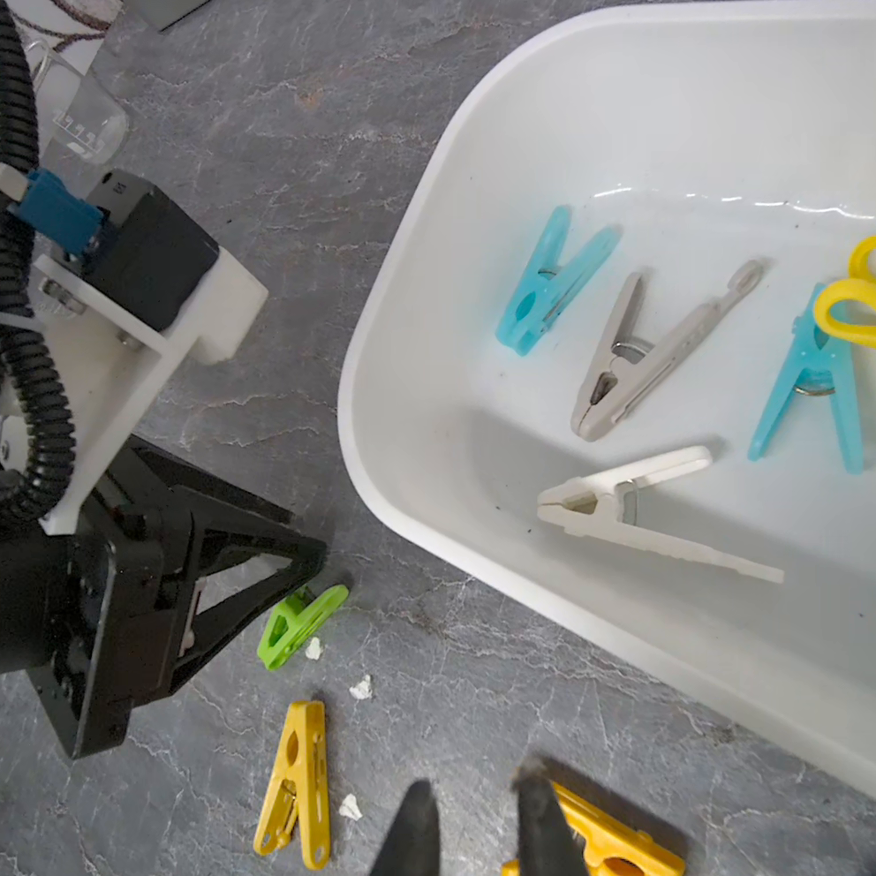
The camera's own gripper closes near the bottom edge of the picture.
**How far forward, along the gripper's axis, is the green clothespin at (301, 623) from the tips of the jaws, in centimeters? Round it.**
~13cm

**How would the gripper need to translate, in its own coordinates, for its tips to touch the yellow clothespin at (614, 860), in centimeters? Round it.**
4cm to the right, 9cm down and 5cm forward

**Test item: indicate whether the green clothespin at (301, 623) is located left or right of the gripper.**
left

